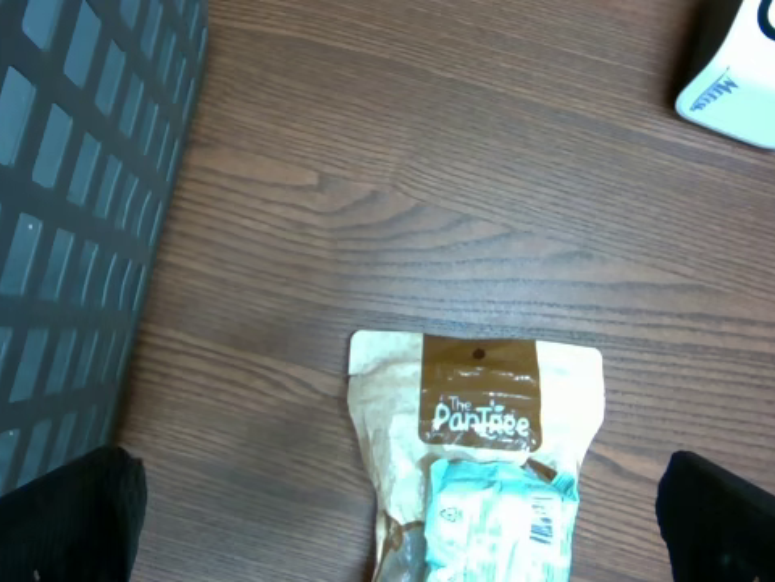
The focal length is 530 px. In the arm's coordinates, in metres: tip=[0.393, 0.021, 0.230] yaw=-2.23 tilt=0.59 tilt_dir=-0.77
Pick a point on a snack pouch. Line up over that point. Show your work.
Snack pouch: at (477, 411)
Going straight down, the gripper lands at: (361, 396)
Error right in the image ≈ 0.065 m
Error up in the image ≈ -0.007 m
Image right, in the arm's axes = (cos(yaw), sin(yaw)) = (cos(-2.23), sin(-2.23)) = (-0.612, -0.790)
Image up, in the arm's axes = (-sin(yaw), cos(yaw)) = (0.790, -0.612)
Move = error right × image right + error up × image up = 0.065 × (-0.612, -0.790) + (-0.007) × (0.790, -0.612) = (-0.045, -0.047) m
Target = tip + move = (0.393, 0.021) + (-0.045, -0.047) = (0.348, -0.026) m
Distance to move = √((-0.045)² + (-0.047)²) = 0.065 m
Lined up already (within 0.02 m)? 0.065 ≥ 0.02, so no
